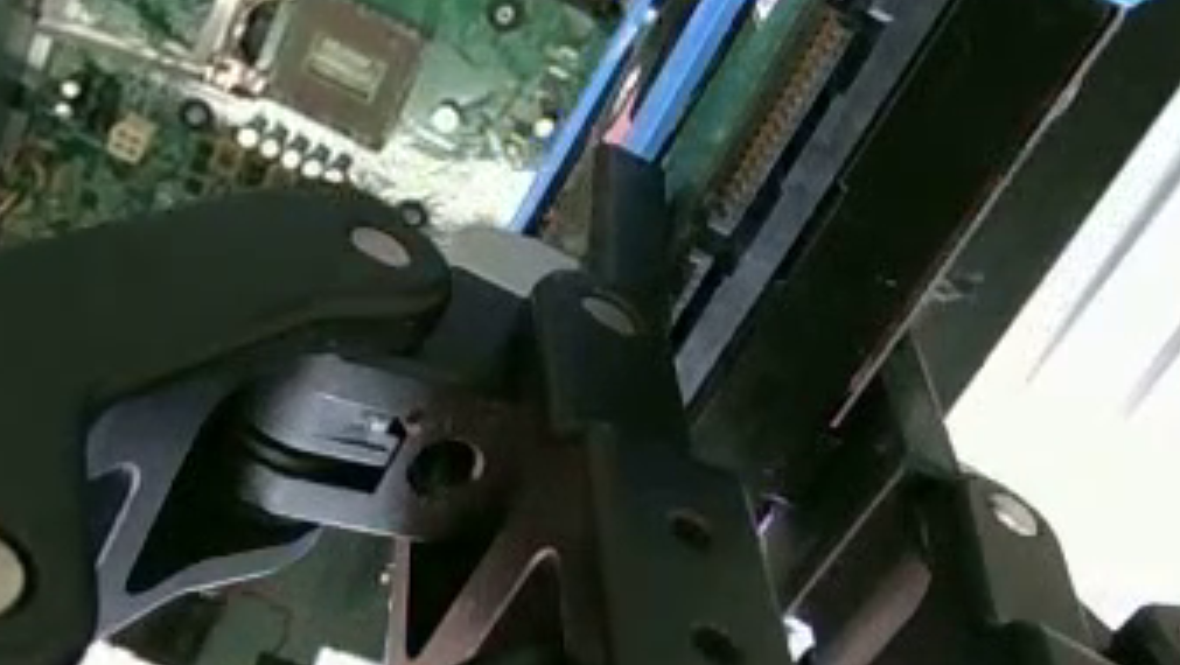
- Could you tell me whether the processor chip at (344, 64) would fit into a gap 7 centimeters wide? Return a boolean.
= True
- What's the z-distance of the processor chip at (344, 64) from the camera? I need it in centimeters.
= 43.5
